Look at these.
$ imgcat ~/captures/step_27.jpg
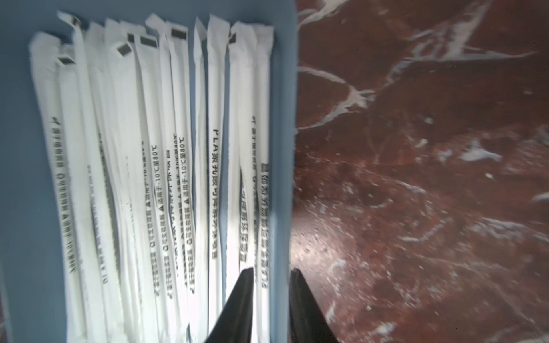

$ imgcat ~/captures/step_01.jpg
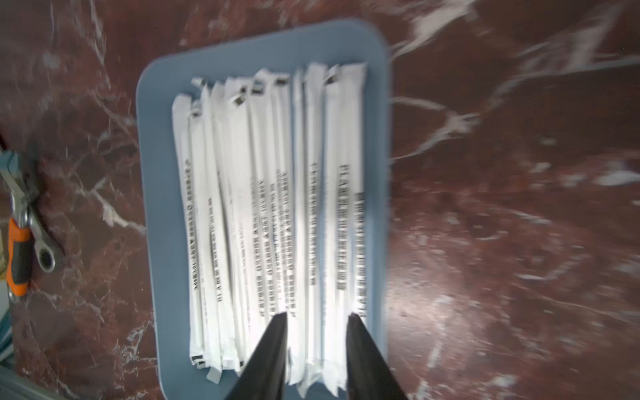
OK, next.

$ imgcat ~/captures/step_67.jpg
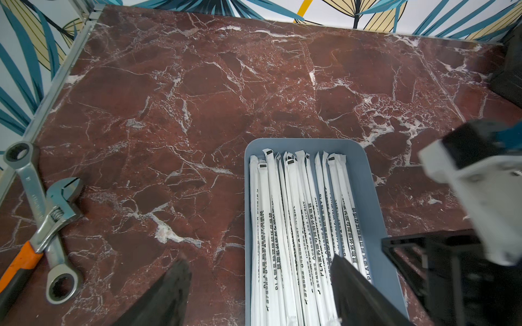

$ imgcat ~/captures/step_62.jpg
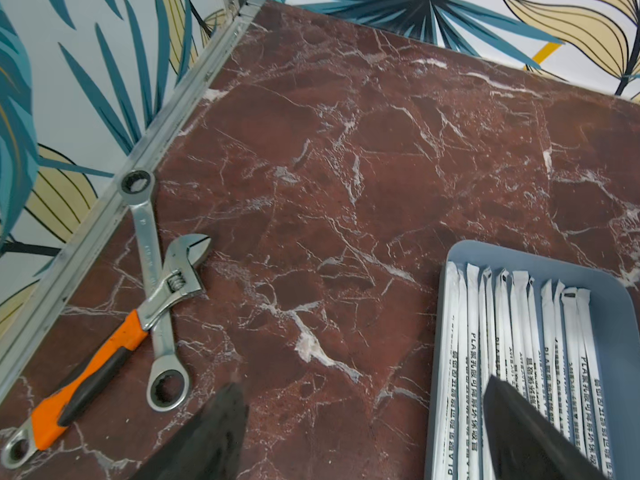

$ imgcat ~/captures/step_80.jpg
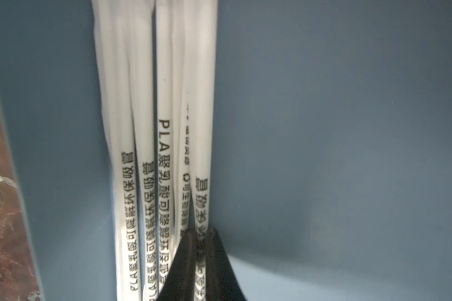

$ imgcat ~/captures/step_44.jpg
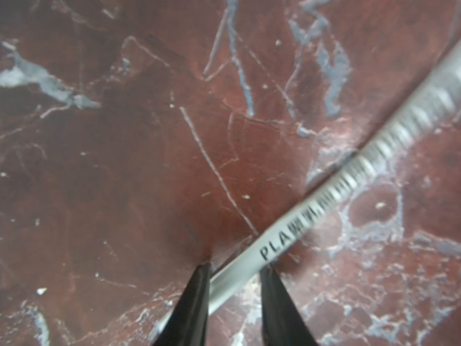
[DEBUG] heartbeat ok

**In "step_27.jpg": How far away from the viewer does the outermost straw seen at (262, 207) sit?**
The distance from the camera to the outermost straw seen at (262, 207) is 147 millimeters.

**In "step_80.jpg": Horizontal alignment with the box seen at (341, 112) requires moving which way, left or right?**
With the gripper as reference, the box seen at (341, 112) sits to the right.

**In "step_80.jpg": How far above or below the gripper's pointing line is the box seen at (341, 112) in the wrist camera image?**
For the arm to point straight at the box seen at (341, 112), its up/down shift in the gripper's own frame is 63 millimeters up.

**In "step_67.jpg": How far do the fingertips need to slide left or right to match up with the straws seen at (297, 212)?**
The left/right gap between the gripper fingers and the straws seen at (297, 212) measures 53 millimeters to the right.

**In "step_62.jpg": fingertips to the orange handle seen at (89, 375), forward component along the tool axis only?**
For the fingertips to be even with the orange handle seen at (89, 375), the arm must advance 102 millimeters.

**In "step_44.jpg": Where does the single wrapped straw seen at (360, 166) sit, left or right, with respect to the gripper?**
Measured against the claw, the single wrapped straw seen at (360, 166) lies right.

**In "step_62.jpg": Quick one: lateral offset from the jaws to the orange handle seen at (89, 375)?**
The sideways correction needed to align the end effector with the orange handle seen at (89, 375) is 222 millimeters to the left.

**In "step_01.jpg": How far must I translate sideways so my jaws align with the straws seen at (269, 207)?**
The left/right gap between the gripper fingers and the straws seen at (269, 207) measures 39 millimeters to the left.

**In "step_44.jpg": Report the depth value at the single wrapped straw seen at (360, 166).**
Relative to the camera, the single wrapped straw seen at (360, 166) sits at a depth of 83 millimeters.

